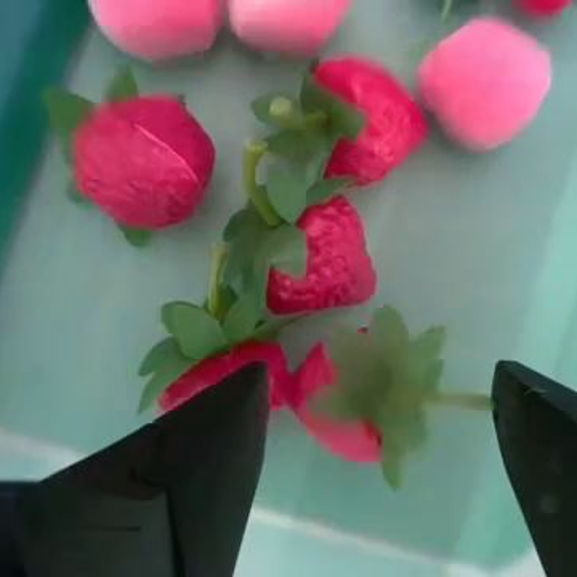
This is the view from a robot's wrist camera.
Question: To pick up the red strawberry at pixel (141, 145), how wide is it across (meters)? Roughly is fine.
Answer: approx. 0.03 m

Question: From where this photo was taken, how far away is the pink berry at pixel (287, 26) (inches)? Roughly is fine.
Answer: approx. 5 in

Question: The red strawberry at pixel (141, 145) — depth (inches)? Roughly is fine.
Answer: approx. 4 in

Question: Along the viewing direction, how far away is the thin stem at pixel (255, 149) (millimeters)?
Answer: approx. 112 mm

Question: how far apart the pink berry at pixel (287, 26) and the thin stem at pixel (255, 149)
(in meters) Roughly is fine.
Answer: approx. 0.03 m

